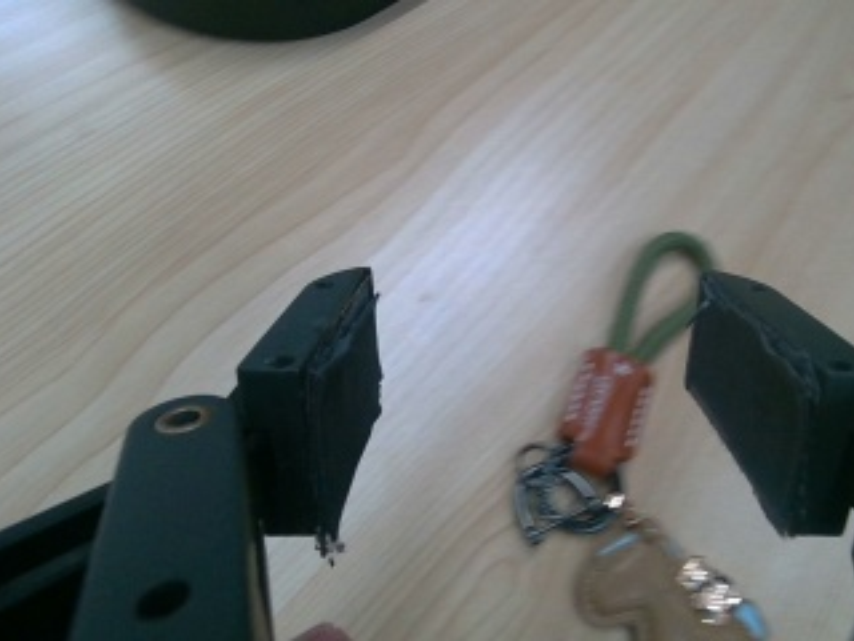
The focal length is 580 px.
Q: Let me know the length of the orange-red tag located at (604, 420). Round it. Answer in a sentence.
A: Along its longest axis, the orange-red tag located at (604, 420) measures 4 centimetres.
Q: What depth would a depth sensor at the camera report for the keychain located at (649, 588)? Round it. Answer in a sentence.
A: From where the picture was taken, the keychain located at (649, 588) is about 17 centimetres away.
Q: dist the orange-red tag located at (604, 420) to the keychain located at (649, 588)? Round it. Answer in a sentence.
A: The distance from the orange-red tag located at (604, 420) to the keychain located at (649, 588) is 5 centimetres.
